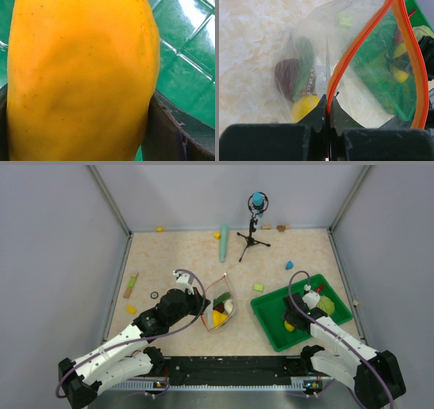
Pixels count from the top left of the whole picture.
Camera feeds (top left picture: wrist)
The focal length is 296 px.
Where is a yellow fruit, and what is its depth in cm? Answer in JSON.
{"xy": [82, 52], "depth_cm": 9.5}
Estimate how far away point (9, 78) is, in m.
0.105
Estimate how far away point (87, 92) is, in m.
0.098
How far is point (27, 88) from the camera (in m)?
0.099
